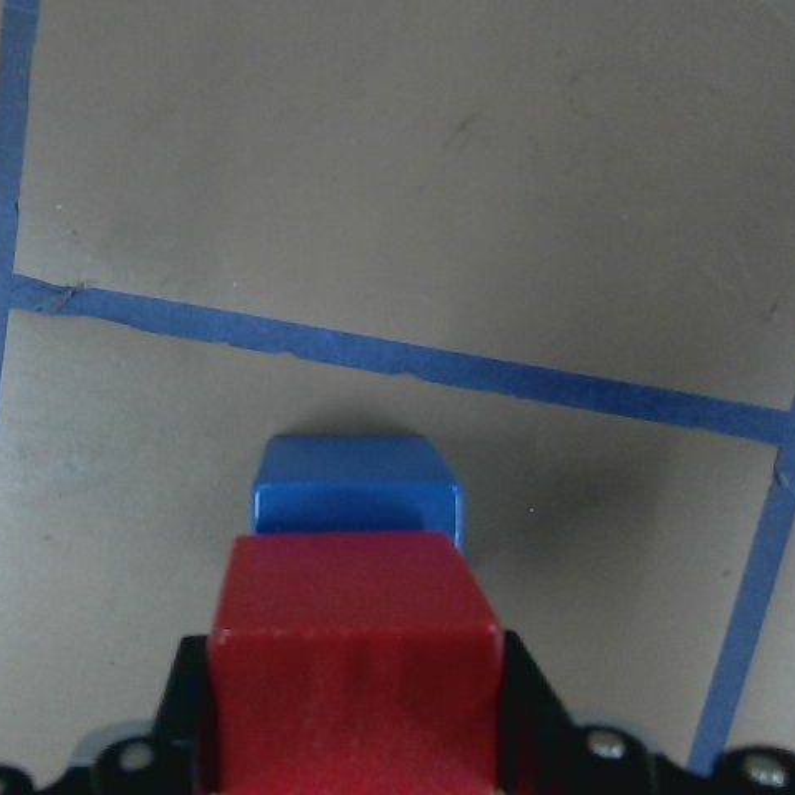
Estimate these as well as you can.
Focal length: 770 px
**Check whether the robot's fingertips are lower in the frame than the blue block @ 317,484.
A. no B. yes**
B.

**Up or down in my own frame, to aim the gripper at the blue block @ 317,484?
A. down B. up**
B.

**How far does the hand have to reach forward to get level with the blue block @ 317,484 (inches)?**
0.9 in

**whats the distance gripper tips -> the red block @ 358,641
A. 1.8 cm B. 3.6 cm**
B.

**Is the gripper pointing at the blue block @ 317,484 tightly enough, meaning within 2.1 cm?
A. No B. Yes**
A.

